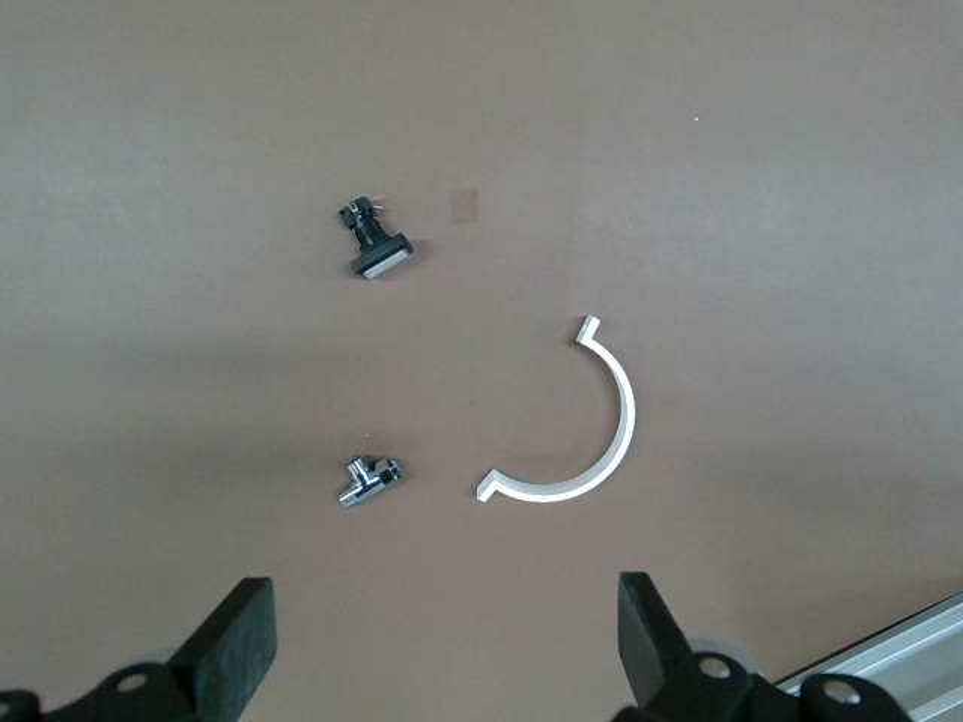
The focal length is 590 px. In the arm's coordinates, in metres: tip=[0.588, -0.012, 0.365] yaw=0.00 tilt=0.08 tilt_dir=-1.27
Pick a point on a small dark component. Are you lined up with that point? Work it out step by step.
Small dark component: pixel (382, 251)
Where the gripper would land: (465, 370)
Error right in the image ≈ -0.065 m
Error up in the image ≈ 0.106 m
Image right, in the arm's axes = (cos(yaw), sin(yaw)) = (cos(0.00), sin(0.00)) = (1.000, 0.000)
Image up, in the arm's axes = (-sin(yaw), cos(yaw)) = (0.000, 1.000)
Move = error right · image right + error up · image up = -0.065 · (1.000, 0.000) + 0.106 · (0.000, 1.000) = (-0.065, 0.106) m
Target = tip + move = (0.588, -0.012) + (-0.065, 0.106) = (0.523, 0.094) m
Length of the move = √((-0.065)² + 0.106²) = 0.124 m
Lined up (within 0.02 m)? 0.124 ≥ 0.02, so no
